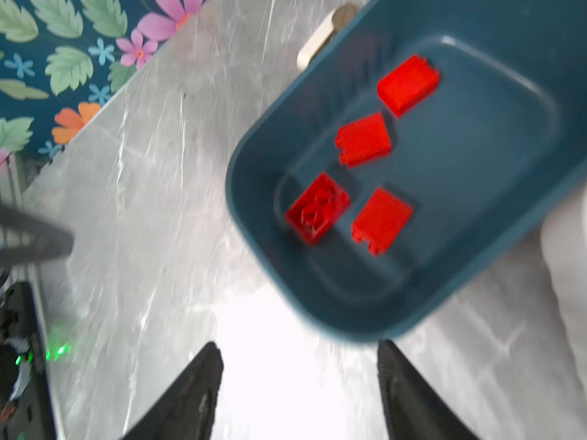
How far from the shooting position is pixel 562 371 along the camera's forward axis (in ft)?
0.526

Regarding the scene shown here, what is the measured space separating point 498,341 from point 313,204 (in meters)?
0.156

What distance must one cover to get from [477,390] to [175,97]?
401 millimetres

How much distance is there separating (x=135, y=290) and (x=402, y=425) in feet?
0.934

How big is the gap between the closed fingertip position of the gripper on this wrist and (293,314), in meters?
0.125

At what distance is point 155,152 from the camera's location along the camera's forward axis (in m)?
0.303

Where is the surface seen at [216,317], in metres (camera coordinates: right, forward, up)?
(-0.074, 0.238, -0.088)

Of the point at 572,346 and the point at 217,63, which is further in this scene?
the point at 217,63

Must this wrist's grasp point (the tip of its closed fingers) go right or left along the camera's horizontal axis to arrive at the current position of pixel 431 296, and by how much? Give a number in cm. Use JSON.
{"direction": "right", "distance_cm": 7.1}

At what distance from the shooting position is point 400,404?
0.076m

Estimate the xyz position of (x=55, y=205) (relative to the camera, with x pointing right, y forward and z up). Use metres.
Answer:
(-0.337, 0.341, 0.019)

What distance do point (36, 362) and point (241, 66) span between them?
1.335 feet

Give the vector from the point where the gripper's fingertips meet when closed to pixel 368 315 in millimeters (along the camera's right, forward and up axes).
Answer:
(53, 93, -18)

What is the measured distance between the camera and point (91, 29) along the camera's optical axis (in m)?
0.333

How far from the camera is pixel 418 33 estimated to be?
210 mm

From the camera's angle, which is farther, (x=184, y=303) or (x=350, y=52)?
(x=184, y=303)

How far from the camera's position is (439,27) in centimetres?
20.8

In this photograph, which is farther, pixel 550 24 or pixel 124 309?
pixel 124 309

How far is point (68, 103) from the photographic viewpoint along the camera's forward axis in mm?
380

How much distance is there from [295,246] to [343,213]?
0.164 ft

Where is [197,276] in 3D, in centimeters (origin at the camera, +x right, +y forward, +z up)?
(-9.8, 25.2, -5.4)

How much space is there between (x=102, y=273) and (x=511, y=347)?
39.4cm

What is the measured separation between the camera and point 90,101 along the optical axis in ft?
1.280

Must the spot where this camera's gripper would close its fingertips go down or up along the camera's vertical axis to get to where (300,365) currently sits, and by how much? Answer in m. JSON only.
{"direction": "down", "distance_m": 0.064}

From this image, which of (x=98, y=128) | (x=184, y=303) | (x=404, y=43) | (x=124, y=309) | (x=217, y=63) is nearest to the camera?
(x=404, y=43)

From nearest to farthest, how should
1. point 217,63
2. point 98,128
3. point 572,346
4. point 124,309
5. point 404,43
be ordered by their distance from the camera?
point 572,346
point 404,43
point 124,309
point 217,63
point 98,128

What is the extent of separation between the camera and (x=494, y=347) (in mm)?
173
